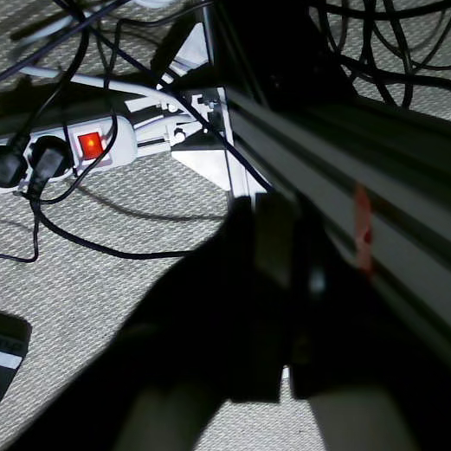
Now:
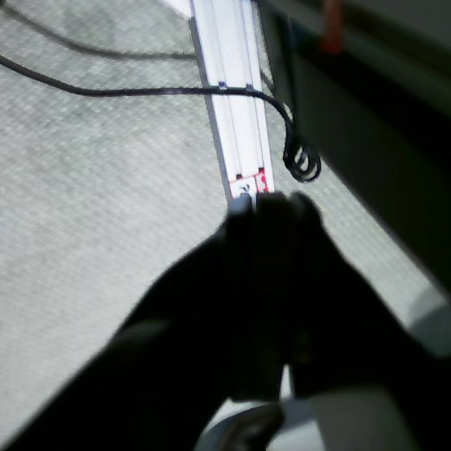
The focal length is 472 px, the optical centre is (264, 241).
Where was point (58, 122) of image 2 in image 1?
[101, 275]
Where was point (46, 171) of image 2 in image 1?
[85, 319]
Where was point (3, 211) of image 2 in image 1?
[40, 357]
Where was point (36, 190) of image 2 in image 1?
[74, 337]
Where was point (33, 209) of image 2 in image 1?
[68, 355]
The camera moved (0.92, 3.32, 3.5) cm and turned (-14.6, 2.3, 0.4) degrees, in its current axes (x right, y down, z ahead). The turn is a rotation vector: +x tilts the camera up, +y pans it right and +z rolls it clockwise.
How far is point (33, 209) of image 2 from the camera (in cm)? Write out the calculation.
In image 1: (68, 355)
Lens distortion: small
Corrected for the turn = (68, 355) rotated by (14.6, -2.3, -0.4) degrees = (52, 235)
Parallax in y = 235 - 209 = 26 px
Pixels from centre = 235 - 241 = -6 px
Depth = (focal length * move down - pixels from centre * move ahead) / parallax = (472 * 3.32 - (-6) * 3.5) / 26 = (1567.04 - (-21)) / 26 = 1588.04 / 26 = 61.1 cm
